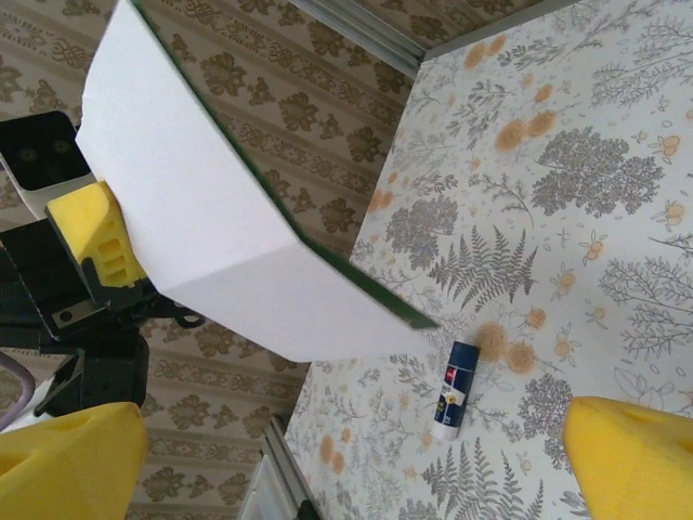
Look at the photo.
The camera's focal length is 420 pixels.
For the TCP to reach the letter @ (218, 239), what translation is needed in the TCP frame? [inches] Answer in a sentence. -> In the end effector's own frame, reaching the letter @ (218, 239) takes a move of 2.0in left, 0.4in up and 3.2in forward.
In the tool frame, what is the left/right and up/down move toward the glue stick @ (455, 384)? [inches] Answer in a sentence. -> Aligning the claw with the glue stick @ (455, 384) in the tool frame takes 4.2in right and 8.6in down.
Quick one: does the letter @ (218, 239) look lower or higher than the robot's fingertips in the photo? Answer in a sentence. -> In the photo, the letter @ (218, 239) appears higher than the robot's fingertips.
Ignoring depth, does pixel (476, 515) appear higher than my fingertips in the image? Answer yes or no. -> No.
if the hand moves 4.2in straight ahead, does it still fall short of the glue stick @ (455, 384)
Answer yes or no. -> Yes.
